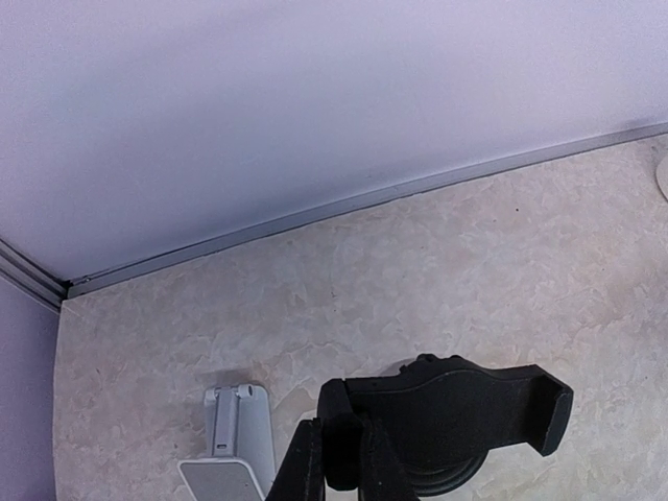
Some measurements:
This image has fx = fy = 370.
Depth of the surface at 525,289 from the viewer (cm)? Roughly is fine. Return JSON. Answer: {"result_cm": 33}
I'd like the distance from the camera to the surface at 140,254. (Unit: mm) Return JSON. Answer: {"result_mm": 453}
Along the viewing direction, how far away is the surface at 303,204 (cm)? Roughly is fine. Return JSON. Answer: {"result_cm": 44}
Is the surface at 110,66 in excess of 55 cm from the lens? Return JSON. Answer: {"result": false}
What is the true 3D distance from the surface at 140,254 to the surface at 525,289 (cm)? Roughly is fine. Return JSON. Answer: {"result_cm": 47}
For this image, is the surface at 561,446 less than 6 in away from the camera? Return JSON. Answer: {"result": false}
